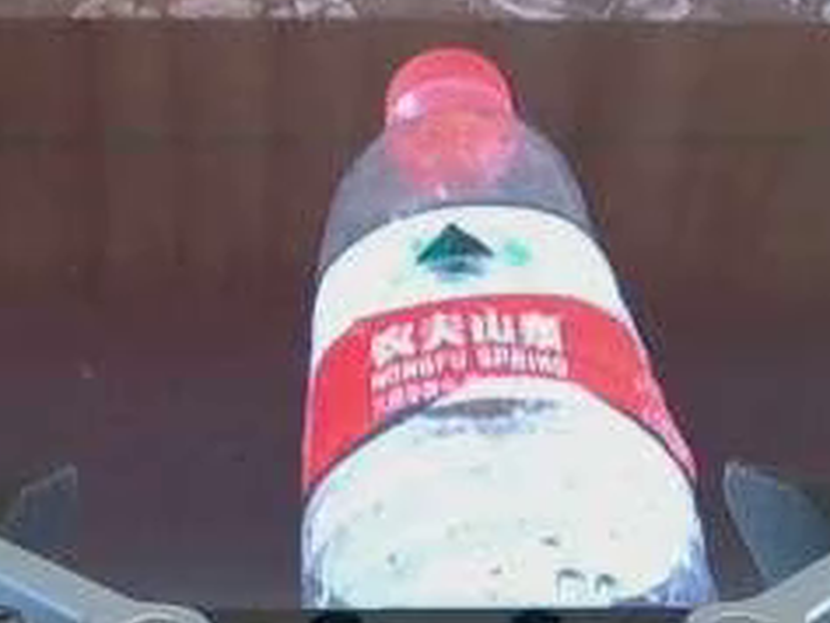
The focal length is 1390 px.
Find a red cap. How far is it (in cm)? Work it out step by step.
Pixel: (450, 103)
Opposite edges: (386, 120), (516, 120)
Span in pixels = 516 - 386 = 130 px
Actual span: about 3.0 cm
Depth = focal length * actual span / span in pixels = 1390 * 3.0 / 130 = 32.1 cm
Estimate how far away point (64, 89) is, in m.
0.425
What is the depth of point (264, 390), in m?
0.317
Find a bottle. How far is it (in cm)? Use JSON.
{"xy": [495, 453], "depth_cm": 22.6}
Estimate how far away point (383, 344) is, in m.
0.251
